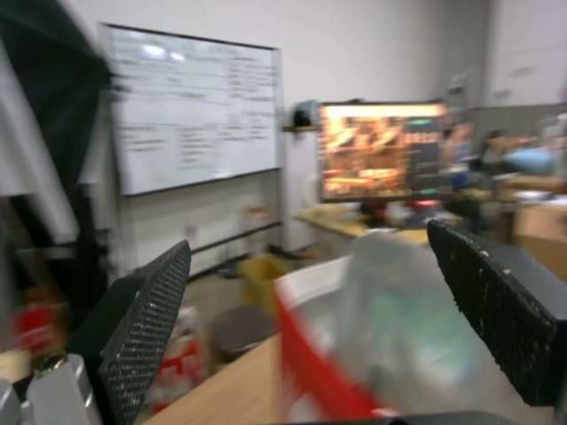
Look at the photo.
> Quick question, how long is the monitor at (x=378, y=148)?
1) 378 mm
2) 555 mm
2
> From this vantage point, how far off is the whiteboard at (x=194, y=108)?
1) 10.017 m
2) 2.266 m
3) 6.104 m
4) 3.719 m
2
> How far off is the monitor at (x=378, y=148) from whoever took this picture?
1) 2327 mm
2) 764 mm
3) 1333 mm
3
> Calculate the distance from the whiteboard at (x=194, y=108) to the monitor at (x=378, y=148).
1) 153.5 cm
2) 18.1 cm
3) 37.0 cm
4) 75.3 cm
1
